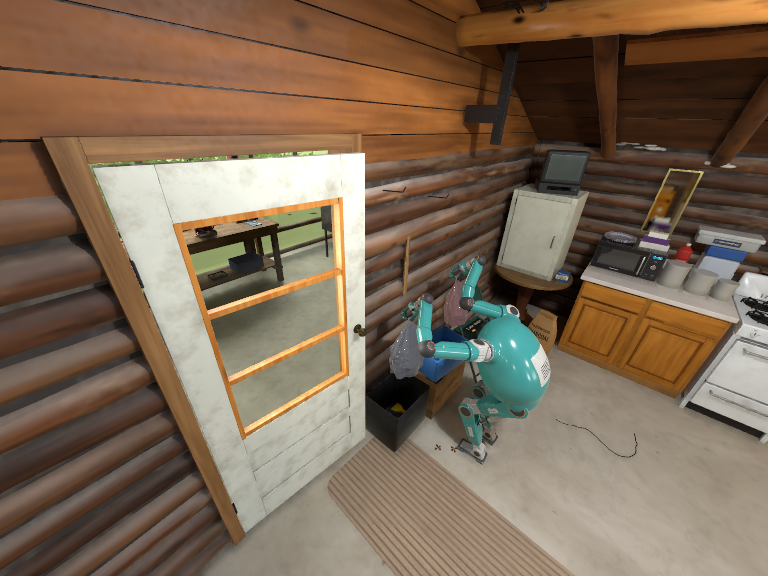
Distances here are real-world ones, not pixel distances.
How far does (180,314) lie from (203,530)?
4.085 feet

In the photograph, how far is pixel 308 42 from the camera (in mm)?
1075

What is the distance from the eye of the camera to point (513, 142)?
280.2cm

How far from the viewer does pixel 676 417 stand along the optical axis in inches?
98.63

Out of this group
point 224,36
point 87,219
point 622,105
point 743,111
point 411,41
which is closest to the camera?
point 87,219

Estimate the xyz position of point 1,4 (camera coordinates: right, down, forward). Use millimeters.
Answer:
(-764, -567, 597)

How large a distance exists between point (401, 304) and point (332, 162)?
1218mm

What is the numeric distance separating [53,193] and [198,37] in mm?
565

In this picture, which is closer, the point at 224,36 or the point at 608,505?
the point at 224,36

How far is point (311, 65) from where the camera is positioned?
3.647ft

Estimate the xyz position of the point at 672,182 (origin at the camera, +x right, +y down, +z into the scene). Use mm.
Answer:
(2585, -945, 2679)

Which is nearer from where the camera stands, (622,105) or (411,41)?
(411,41)

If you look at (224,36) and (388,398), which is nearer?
(224,36)

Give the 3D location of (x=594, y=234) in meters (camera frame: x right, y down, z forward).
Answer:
(2.285, -0.581, 3.246)

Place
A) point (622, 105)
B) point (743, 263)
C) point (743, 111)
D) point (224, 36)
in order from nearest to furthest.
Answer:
point (224, 36)
point (743, 111)
point (622, 105)
point (743, 263)

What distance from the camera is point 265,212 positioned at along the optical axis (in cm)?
109.8

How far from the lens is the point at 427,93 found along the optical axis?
1.654 metres

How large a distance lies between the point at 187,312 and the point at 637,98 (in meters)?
3.075

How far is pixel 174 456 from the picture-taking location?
1225mm

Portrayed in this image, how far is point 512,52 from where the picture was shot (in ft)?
5.572

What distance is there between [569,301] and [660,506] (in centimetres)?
218.8

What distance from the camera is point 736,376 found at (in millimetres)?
2258

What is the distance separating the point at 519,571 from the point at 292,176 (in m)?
2.266
